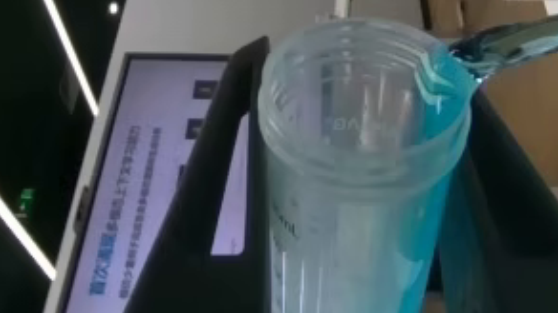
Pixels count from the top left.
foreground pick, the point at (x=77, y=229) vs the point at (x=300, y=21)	point at (x=77, y=229)
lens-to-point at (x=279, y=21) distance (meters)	3.99
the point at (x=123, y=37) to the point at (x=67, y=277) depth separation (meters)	0.98
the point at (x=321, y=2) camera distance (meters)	4.04
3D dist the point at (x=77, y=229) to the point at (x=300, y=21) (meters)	1.88
